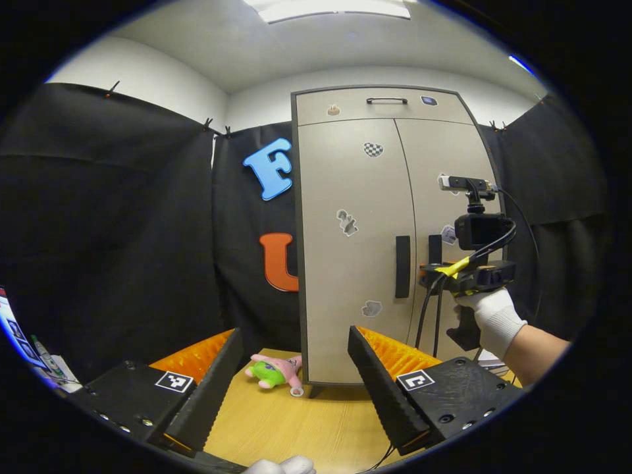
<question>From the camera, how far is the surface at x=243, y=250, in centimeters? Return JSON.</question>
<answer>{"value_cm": 111.9}</answer>
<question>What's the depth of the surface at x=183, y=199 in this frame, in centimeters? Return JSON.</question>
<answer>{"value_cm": 93.2}</answer>
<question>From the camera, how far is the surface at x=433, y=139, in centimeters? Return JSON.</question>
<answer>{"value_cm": 52.8}</answer>
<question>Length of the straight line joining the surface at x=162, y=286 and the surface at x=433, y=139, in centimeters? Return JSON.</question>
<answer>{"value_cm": 129.6}</answer>
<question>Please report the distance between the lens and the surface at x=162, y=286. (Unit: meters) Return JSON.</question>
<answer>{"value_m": 0.788}</answer>
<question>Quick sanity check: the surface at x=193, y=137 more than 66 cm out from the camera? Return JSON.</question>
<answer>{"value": true}</answer>
